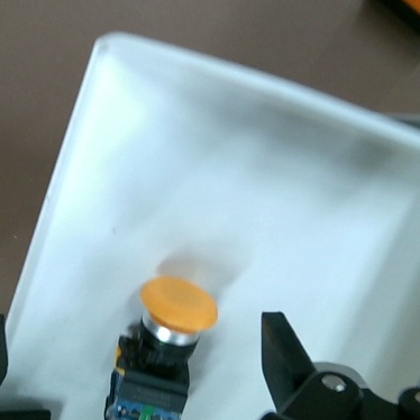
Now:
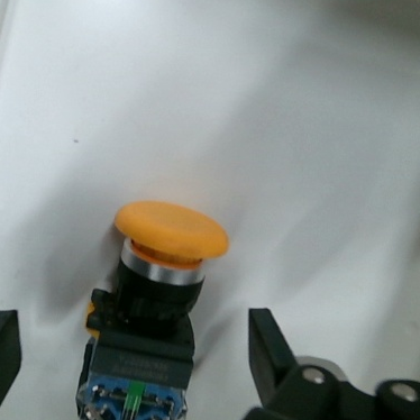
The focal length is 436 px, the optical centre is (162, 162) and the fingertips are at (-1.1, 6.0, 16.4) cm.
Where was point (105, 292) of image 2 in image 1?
[128, 339]
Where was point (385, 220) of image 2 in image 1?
[338, 294]
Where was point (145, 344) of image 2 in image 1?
[156, 381]
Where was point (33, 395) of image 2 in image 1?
[70, 406]
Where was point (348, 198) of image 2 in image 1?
[310, 277]
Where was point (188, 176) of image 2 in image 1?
[191, 260]
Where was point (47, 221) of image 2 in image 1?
[89, 285]
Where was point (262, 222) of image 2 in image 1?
[244, 294]
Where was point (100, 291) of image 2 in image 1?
[125, 338]
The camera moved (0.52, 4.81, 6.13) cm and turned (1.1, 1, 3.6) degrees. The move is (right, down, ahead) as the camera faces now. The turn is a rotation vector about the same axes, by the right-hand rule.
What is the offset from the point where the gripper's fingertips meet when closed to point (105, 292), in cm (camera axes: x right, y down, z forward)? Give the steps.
In image 1: (128, 339)
Lens distortion: small
Corrected for the turn = (128, 339) rotated by (-1.1, -1, -3.6) degrees = (132, 351)
Disparity in y = 351 - 292 = 59 px
Pixels from centre = 351 - 162 = 189 px
Depth = (focal length · move down - pixels from centre · move ahead) / disparity = (436 · 4.81 - 189 · 6.13) / 59 = (2097.16 - 1158.57) / 59 = 938.59 / 59 = 15.9 cm
Right of the camera = (x - centre x) · depth / focal length = (105 - 162) · 15.9 / 436 = -2.1 cm
Down from the camera = (y - centre y) · depth / focal length = (292 - 162) · 15.9 / 436 = 4.7 cm
Offset = (right, down, depth) - fingertips = (-2.1, 4.7, 15.9) - (-1.1, 6.0, 16.4) = (-1.0, -1.3, -0.5) cm
Between the fingers? maybe
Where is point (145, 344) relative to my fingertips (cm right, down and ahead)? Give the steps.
In image 1: (156, 381)
Lens distortion: small
Corrected for the turn = (156, 381) rotated by (-1.1, -1, -3.6) degrees = (162, 392)
Disparity in y = 392 - 344 = 48 px
Pixels from centre = 392 - 162 = 230 px
Depth = (focal length · move down - pixels from centre · move ahead) / disparity = (436 · 4.81 - 230 · 6.13) / 48 = (2097.16 - 1409.9) / 48 = 687.26 / 48 = 14.3 cm
Right of the camera = (x - centre x) · depth / focal length = (145 - 162) · 14.3 / 436 = -0.6 cm
Down from the camera = (y - centre y) · depth / focal length = (344 - 162) · 14.3 / 436 = 6.0 cm
Offset = (right, down, depth) - fingertips = (-0.6, 6.0, 14.3) - (-1.1, 6.0, 16.4) = (0.5, 0.0, -2.1) cm
Between the fingers? yes
